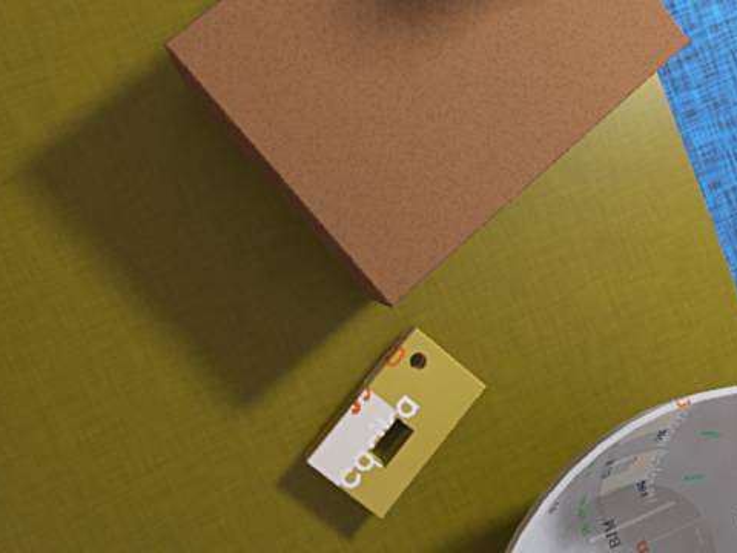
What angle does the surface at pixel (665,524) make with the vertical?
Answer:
about 90 degrees
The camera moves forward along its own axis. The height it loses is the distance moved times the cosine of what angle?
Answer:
about 8 degrees
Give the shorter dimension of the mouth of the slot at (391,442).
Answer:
about 1 centimeter
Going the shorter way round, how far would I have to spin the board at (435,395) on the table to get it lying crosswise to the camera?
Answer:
about 50 degrees
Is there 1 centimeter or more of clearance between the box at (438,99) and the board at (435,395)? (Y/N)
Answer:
Y
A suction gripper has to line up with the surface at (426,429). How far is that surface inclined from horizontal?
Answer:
about 0 degrees
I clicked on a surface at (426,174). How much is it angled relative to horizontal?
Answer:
about 0 degrees
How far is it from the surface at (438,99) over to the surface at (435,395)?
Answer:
about 11 centimeters
